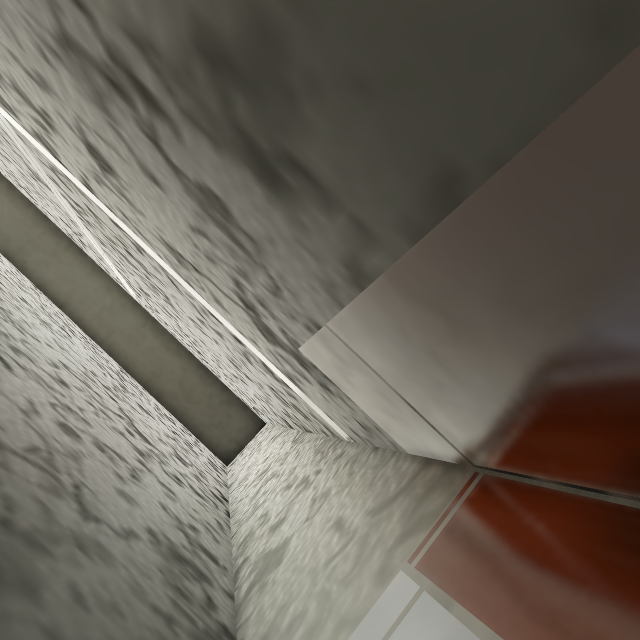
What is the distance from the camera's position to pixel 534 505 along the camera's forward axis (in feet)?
0.550

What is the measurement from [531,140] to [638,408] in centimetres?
6.2

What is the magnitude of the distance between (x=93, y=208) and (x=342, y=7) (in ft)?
1.537

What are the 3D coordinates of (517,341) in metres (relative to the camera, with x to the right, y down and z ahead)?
(0.044, 0.005, 0.116)

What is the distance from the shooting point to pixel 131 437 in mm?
568

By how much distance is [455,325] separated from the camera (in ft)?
0.434

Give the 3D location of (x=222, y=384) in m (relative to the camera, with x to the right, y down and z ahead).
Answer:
(-0.245, 0.162, 1.302)

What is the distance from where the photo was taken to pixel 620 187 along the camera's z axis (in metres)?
0.068

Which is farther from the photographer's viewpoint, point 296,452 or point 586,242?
point 296,452

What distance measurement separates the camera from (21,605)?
16.4 centimetres

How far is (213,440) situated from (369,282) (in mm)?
1197

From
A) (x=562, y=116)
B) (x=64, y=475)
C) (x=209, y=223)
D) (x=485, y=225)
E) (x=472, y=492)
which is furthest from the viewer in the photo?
(x=64, y=475)

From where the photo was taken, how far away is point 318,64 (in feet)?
0.304

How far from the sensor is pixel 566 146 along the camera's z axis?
0.069m

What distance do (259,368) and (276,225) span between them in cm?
35.2

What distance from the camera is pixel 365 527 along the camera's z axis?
26.8cm

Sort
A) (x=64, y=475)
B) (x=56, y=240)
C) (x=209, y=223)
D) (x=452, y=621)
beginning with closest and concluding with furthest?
(x=452, y=621)
(x=209, y=223)
(x=64, y=475)
(x=56, y=240)

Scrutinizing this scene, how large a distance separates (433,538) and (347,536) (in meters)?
0.086

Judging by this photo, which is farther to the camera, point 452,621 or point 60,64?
point 60,64

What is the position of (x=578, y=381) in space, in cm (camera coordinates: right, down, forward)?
(5.5, 1.3, 11.1)

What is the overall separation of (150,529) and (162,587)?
0.074m

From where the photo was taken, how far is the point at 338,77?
3.60 inches

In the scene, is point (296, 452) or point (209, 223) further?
point (296, 452)
